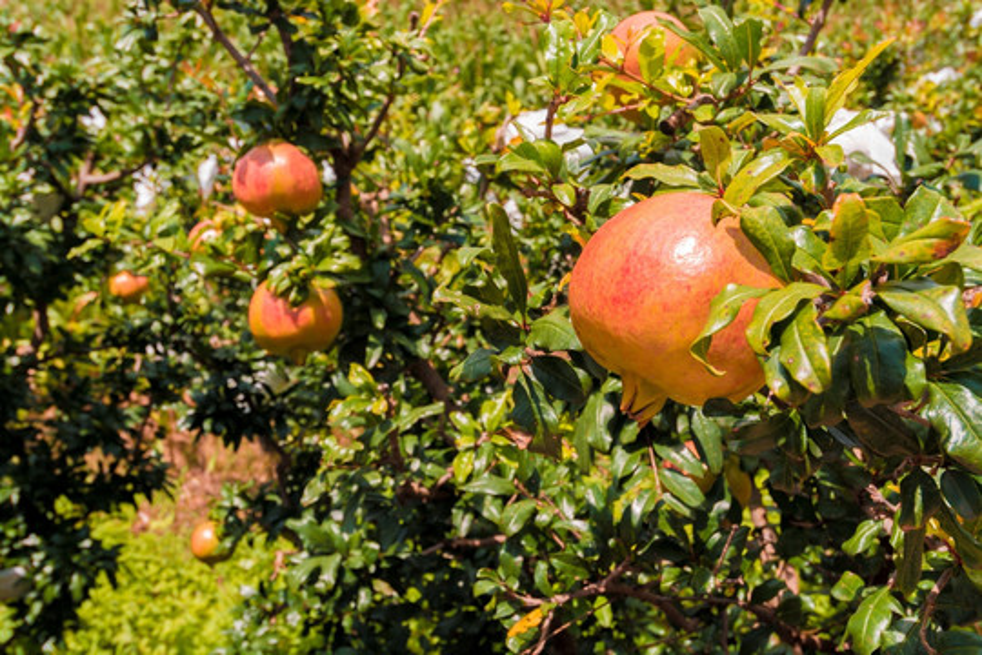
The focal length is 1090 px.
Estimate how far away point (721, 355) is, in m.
0.461
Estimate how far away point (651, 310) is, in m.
0.461
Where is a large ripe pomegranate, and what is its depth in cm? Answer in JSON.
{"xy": [666, 301], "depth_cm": 45.9}
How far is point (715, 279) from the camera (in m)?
0.460
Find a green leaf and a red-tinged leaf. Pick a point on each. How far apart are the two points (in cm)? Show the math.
Green leaf: at (508, 257), depth: about 59.9 cm
Red-tinged leaf: at (928, 242), depth: about 42.3 cm
Gap across the image: about 16.1 cm
Depth gap = 59.9 - 42.3 = 17.6 cm
Distance = sqrt(gap across the image^2 + depth gap^2) = sqrt(16.1^2 + 17.6^2) = 23.9 cm
